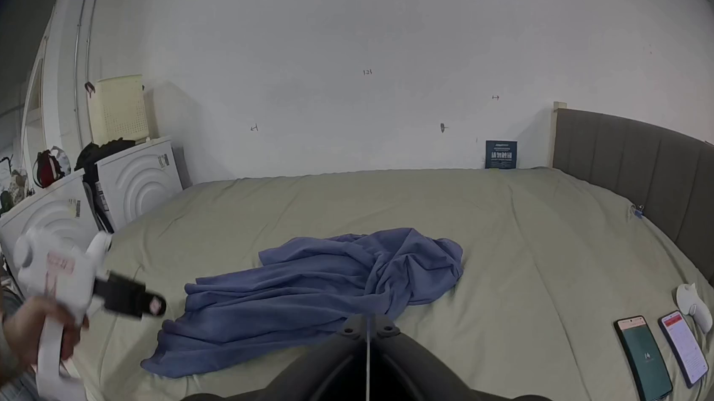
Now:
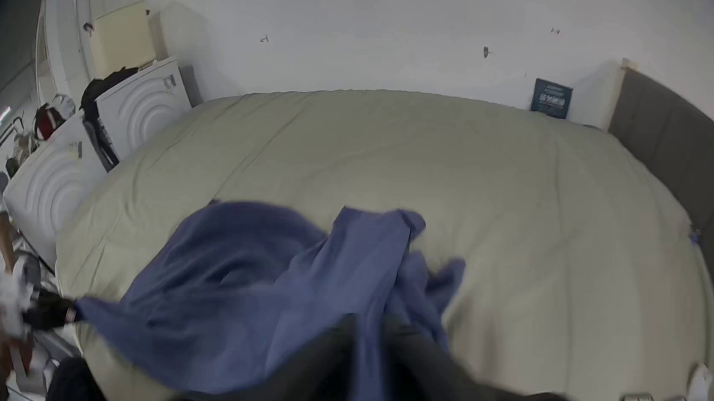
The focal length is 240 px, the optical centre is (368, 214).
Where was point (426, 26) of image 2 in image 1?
[393, 112]
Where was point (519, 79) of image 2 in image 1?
[472, 144]
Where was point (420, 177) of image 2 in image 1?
[413, 226]
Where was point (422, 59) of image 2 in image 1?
[391, 141]
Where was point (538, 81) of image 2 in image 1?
[488, 143]
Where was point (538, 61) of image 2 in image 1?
[484, 125]
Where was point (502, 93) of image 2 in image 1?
[459, 159]
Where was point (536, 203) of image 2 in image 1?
[501, 227]
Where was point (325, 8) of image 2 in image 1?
[308, 101]
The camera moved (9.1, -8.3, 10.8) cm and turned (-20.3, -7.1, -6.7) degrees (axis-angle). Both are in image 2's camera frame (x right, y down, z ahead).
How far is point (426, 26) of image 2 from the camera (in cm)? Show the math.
Match in image 1: (393, 112)
Lens distortion: too large to triangulate
Depth by eye: about 70.7 cm
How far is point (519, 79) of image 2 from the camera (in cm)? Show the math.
Match in image 1: (472, 144)
Lens distortion: too large to triangulate
Depth by eye: about 72.7 cm
